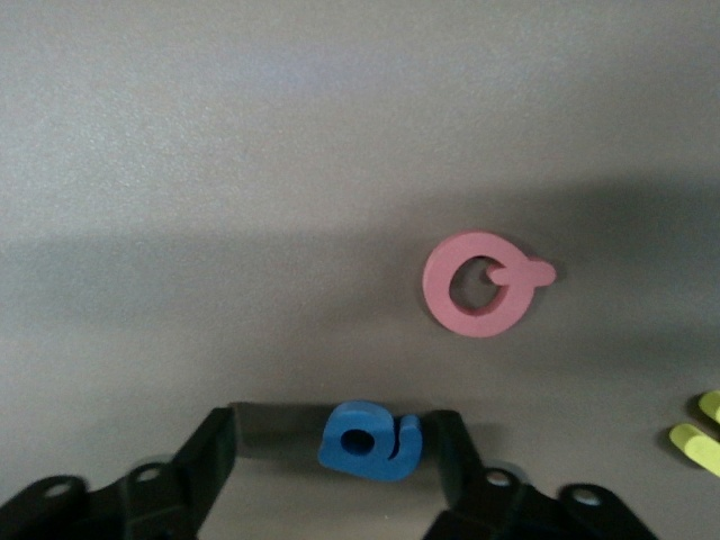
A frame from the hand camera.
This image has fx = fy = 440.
the depth at the surface at column 46, row 255?
[A] 6.7 cm
[B] 14.3 cm
B
How far away from the viewer does the surface at column 650, row 284 sit?
[A] 13.6 cm
[B] 22.9 cm
A
How far does the surface at column 480, row 303 lie from the point of view of this shot?
[A] 24.0 cm
[B] 13.9 cm
B
Judging from the image, how far is the surface at column 650, row 284 from the surface at column 482, row 253?
[A] 5.6 cm
[B] 22.4 cm
[C] 44.8 cm
[D] 11.2 cm
A
What's the depth of the surface at column 648, row 322 in this frame?
[A] 13.8 cm
[B] 9.4 cm
A
